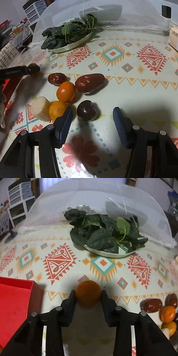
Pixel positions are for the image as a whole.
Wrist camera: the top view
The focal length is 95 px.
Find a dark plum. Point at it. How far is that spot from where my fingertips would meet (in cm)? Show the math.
Where the fingertips would meet: at (93, 110), depth: about 12.9 cm
Dark plum: at (87, 110), depth: about 11.6 cm
Forward = object depth - fingertip depth = 11.6 - 12.9 = -1.3 cm
Right of the fingertips: about -0.8 cm
Down from the fingertips: about -0.3 cm
Total distance = sqrt(forward^2 + right^2 + down^2) = sqrt((-1.3)^2 + (-0.8)^2 + (-0.3)^2) = 1.6 cm
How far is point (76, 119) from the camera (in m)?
0.135
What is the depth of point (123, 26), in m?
0.271
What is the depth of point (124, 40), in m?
0.233
